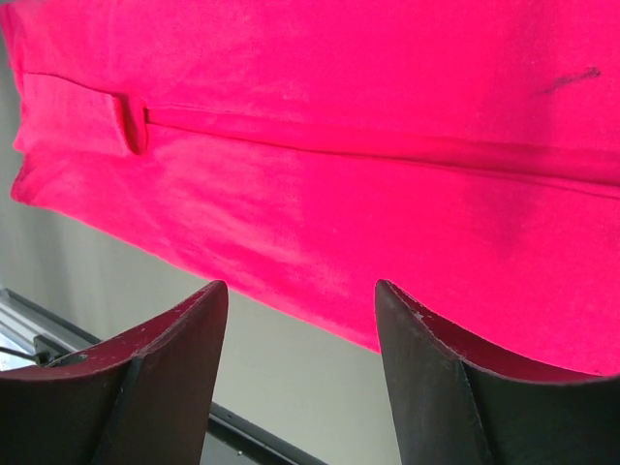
The red t-shirt at (339, 145) is how far from the camera? Answer in a sentence.
Answer: Measured from the camera, the red t-shirt at (339, 145) is 226 millimeters away.
i need the depth for the point at (616, 357)
Answer in a sentence.
Answer: The point at (616, 357) is at a depth of 172 millimeters.
Depth to the point at (15, 74), please. Answer in a sentence.
Answer: The point at (15, 74) has a depth from the camera of 413 millimeters.
